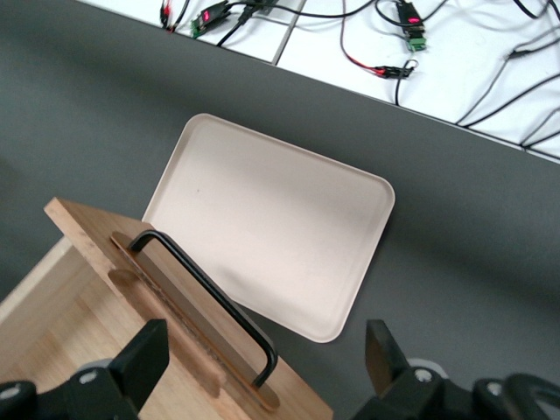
As far as I can tell, the point at x=523, y=347 is 46 cm from the camera.
Seen from the camera, the handle at x=213, y=290 lies at a depth of 28 cm.
The point at x=404, y=86 appears at a camera distance of 55 cm.
Taking depth into account, the handle at x=213, y=290 and the point at x=175, y=269 are 7 cm apart.
The point at x=300, y=307 lies at roughly 53 cm from the camera.
